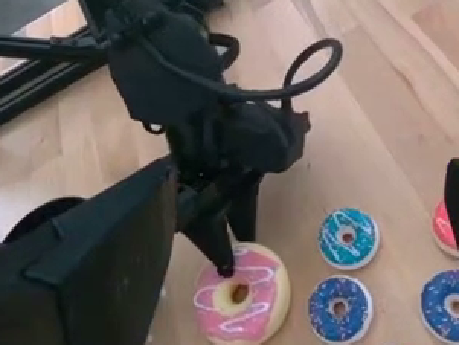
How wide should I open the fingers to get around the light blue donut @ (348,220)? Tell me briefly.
Something like 4.7 cm.
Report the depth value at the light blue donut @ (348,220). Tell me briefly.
It's about 40.3 cm away.
